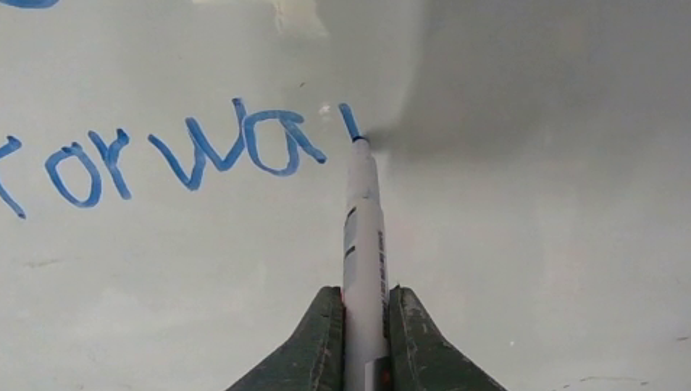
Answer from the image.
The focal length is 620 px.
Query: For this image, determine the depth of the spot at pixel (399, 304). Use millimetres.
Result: 128mm
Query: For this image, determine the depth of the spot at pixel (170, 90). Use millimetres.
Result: 175mm
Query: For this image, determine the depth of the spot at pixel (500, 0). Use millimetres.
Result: 152mm
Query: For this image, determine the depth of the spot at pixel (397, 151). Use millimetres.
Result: 185mm
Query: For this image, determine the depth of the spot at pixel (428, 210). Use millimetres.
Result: 199mm
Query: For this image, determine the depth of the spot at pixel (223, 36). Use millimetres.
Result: 163mm
